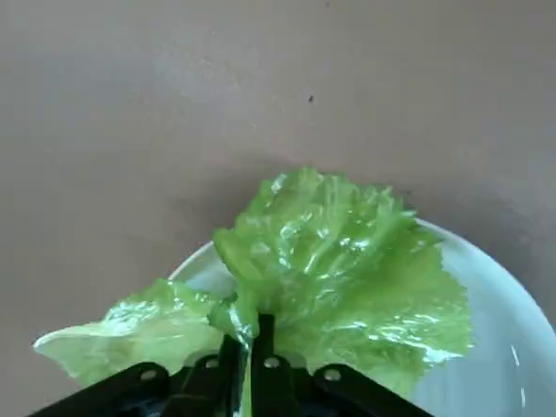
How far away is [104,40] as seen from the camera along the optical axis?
159 mm

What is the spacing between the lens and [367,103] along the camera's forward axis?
15.1cm

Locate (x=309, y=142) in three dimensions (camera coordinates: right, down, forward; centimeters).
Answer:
(1.3, -2.8, 15.6)

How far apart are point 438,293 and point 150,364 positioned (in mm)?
105

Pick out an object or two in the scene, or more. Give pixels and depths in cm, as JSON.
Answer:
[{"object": "lettuce", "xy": [332, 268], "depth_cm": 14.7}]

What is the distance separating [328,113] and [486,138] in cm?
6.4

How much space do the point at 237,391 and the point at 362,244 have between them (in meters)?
0.07

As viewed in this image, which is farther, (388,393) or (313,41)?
(313,41)

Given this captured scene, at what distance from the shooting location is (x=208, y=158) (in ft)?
0.53

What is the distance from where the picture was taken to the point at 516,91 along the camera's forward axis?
145 millimetres

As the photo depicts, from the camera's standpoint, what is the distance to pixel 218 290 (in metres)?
0.15

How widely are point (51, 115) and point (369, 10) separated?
0.479ft

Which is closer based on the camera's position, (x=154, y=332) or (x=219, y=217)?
(x=154, y=332)

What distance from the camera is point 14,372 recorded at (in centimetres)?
18.8

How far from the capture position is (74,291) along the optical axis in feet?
0.58

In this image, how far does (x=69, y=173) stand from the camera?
0.17m

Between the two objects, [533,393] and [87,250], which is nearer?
[533,393]

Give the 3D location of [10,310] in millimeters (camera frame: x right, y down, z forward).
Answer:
(-137, 53, 183)
